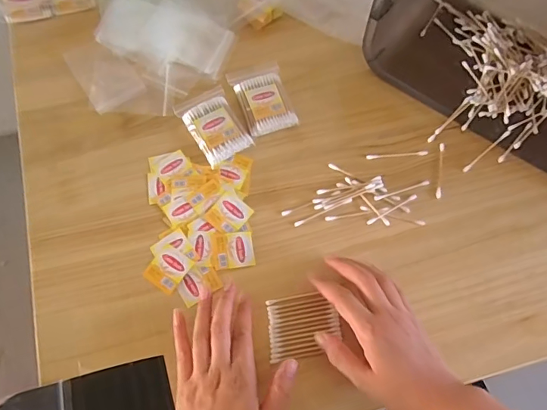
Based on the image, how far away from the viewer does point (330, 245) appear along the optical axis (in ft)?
1.603

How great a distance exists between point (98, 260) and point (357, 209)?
11.29 inches

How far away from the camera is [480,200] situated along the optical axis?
52.4 centimetres

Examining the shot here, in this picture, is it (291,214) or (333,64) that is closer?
(291,214)

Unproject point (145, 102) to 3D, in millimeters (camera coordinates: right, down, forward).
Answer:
(-157, -126, 553)

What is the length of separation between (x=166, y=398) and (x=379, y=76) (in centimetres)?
44.4

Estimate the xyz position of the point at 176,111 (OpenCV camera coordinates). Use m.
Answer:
(-0.117, -0.113, 0.545)

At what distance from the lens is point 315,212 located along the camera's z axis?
50.6cm

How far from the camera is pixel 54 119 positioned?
0.537 m

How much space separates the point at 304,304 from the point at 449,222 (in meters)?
0.190

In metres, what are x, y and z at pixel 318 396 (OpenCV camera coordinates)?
(0.045, 0.188, 0.447)

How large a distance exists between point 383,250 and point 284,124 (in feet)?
0.605

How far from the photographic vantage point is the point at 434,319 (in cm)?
47.9

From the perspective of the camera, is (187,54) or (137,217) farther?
(187,54)

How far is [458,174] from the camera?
53.0 centimetres

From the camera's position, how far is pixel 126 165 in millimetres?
526

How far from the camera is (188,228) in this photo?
0.495m

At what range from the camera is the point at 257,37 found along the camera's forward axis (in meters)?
0.597

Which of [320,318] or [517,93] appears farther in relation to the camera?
[517,93]

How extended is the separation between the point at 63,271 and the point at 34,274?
3.0 centimetres

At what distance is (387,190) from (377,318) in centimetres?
16.7
